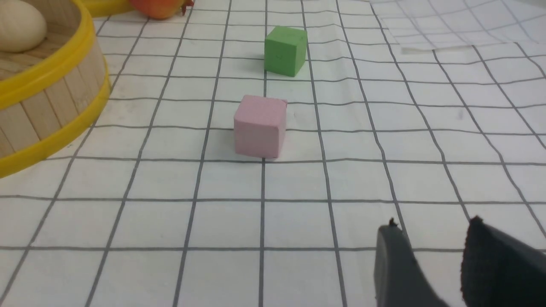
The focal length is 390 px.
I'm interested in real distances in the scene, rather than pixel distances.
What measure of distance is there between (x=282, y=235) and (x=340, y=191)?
5.7 cm

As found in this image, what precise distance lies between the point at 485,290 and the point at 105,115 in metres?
0.320

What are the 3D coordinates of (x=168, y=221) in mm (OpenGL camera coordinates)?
(-75, -41, -259)

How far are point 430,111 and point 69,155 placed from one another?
30.5 cm

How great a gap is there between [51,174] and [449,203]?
28.9cm

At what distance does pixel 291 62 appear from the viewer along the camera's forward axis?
381mm

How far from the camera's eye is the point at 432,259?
0.791 ft

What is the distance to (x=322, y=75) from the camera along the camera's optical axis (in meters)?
0.391

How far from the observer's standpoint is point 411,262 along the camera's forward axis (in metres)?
0.090

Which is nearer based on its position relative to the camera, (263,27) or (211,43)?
(211,43)

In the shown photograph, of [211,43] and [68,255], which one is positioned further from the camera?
[211,43]

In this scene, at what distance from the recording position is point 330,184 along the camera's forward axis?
0.285m

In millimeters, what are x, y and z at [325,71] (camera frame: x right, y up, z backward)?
(46, 91, -397)

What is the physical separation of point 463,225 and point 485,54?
251 millimetres

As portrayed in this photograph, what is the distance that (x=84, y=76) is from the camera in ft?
1.016

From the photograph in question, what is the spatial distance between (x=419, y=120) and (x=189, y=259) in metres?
0.226

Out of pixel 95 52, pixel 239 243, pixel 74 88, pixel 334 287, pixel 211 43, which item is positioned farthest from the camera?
pixel 211 43

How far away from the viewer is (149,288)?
0.225 metres

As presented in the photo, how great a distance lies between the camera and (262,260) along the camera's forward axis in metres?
0.239

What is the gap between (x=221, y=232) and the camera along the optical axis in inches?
9.99

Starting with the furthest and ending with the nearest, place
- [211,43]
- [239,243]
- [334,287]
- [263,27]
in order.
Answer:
1. [263,27]
2. [211,43]
3. [239,243]
4. [334,287]

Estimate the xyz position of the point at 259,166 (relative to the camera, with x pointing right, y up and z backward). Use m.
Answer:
(-0.017, -0.004, -0.298)

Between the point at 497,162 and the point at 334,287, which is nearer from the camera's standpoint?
the point at 334,287
